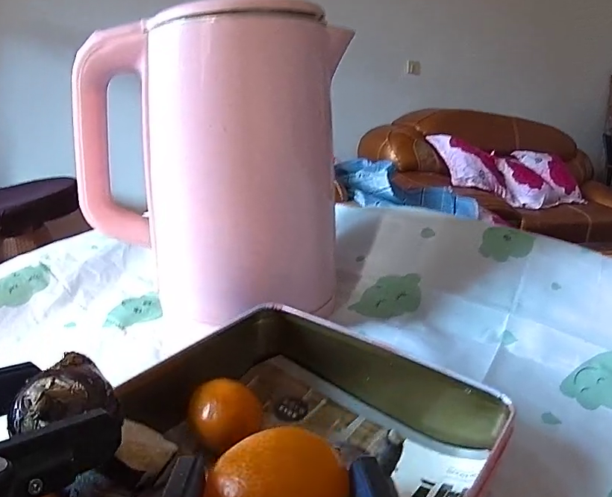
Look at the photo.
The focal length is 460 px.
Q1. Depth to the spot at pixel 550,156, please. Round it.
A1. around 110 in

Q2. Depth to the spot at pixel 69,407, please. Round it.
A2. around 5 in

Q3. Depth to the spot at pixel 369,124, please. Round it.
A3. around 108 in

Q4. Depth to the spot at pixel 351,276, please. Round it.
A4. around 15 in

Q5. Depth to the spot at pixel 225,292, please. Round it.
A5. around 12 in

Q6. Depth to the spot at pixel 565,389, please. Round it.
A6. around 10 in

